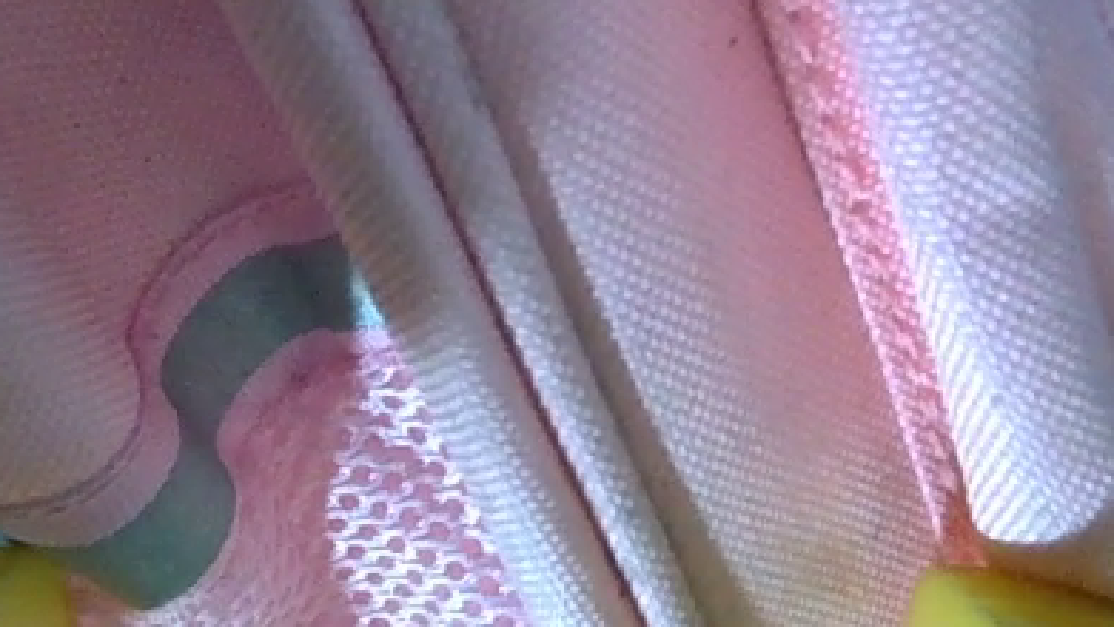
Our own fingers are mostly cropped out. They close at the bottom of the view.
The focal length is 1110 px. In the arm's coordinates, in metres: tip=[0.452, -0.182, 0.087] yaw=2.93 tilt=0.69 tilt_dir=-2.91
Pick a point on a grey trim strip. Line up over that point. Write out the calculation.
Grey trim strip: at (229, 340)
Where the gripper would land: (461, 598)
Gap right in the picture ≈ -0.015 m
Gap up in the picture ≈ 0.023 m
Picture right, in the arm's axes = (cos(yaw), sin(yaw)) = (cos(2.93), sin(2.93)) = (-0.978, 0.210)
Picture up, in the arm's axes = (-sin(yaw), cos(yaw)) = (-0.210, -0.978)
Move = gap right × picture right + gap up × picture up = -0.015 × (-0.978, 0.210) + 0.023 × (-0.210, -0.978) = (0.010, -0.026) m
Goal = tip + move = (0.452, -0.182) + (0.010, -0.026) = (0.462, -0.208) m
Distance to move = √(0.010² + (-0.026)²) = 0.028 m
Lined up to begin with (within 0.02 m)? 0.028 ≥ 0.02, so no
